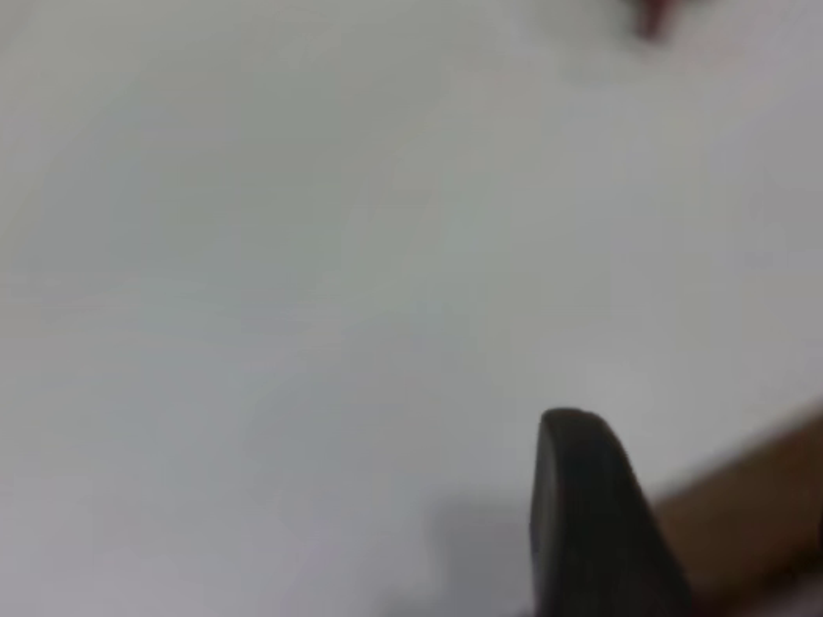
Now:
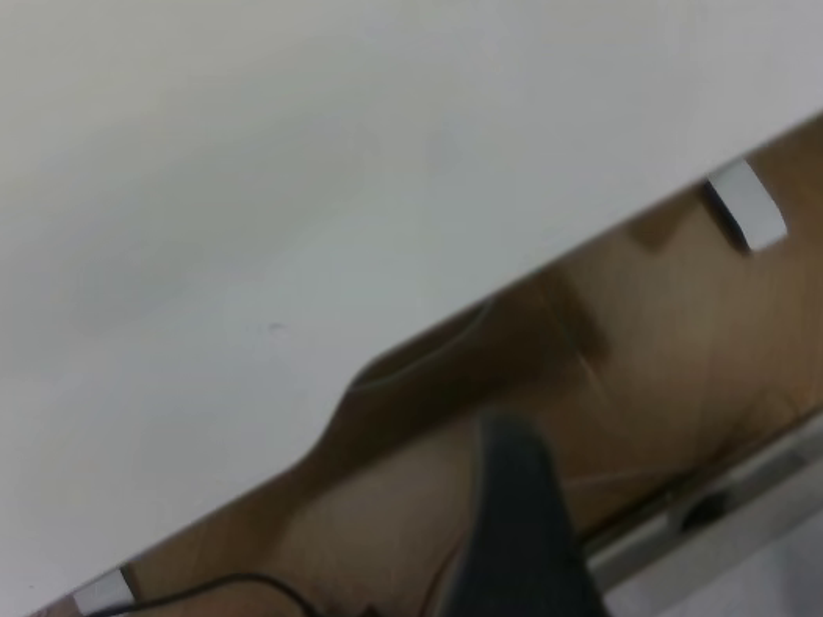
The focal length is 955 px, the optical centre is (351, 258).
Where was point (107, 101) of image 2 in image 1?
[407, 305]
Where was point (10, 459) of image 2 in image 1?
[362, 599]
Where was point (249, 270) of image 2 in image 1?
[532, 444]
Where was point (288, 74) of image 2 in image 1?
[552, 272]
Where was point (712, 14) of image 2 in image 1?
out of view
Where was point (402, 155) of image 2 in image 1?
[657, 339]
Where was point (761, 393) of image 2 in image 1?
out of view
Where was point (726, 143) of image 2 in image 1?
out of view
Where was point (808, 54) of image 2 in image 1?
out of view
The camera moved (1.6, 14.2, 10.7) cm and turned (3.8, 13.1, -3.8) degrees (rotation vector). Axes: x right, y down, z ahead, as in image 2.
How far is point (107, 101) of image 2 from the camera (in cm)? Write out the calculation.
In image 1: (407, 305)
Lens distortion: small
With the camera's turn undone = (407, 305) rotated by (-3.8, -13.1, 3.8) degrees = (181, 366)
Parallax in y = 366 - 101 = 265 px
Pixels from centre = 366 - 258 = 108 px
Depth = (focal length × move down - pixels from centre × move ahead) / parallax = (955 × 14.2 - 108 × 10.7) / 265 = (13561 - 1155.6) / 265 = 12405.4 / 265 = 46.8 cm
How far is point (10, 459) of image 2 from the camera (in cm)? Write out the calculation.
In image 1: (362, 599)
Lens distortion: small
With the camera's turn undone = (362, 599) rotated by (-3.8, -13.1, 3.8) degrees = (111, 675)
Parallax in y = 675 - 459 = 216 px
Pixels from centre = 675 - 258 = 417 px
Depth = (focal length × move down - pixels from centre × move ahead) / parallax = (955 × 14.2 - 417 × 10.7) / 216 = (13561 - 4461.9) / 216 = 9099.1 / 216 = 42.1 cm
